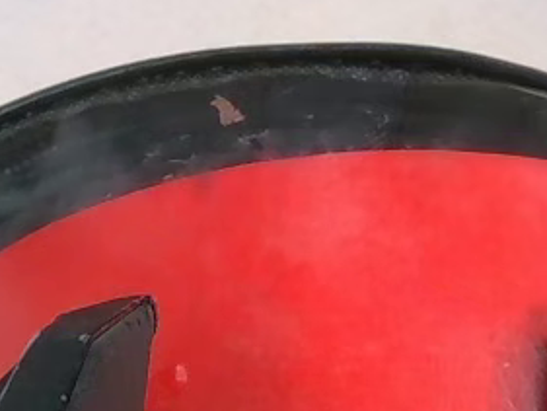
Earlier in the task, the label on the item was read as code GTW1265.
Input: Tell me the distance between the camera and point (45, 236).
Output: About 140 mm.
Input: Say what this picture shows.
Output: It is a close-up of a bright red surface bordered by a dark, curved, scuffed band, with a pale background beyond it.
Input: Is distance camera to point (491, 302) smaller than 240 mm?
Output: Yes.
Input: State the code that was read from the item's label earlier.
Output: The code was GTW1265.
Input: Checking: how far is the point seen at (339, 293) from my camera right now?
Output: Roughly 117 mm.
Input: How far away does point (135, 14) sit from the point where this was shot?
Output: 194 mm from the camera.
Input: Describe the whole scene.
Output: A large bright red area fills most of the lower part of the view, edged by a wide, dark, curved band with scuffs and a small brownish patch. Above the band is a plain pale background. A black angular part, probably a gripper finger, reaches in at the lower left, and a little of something dark shows at the lower right edge.
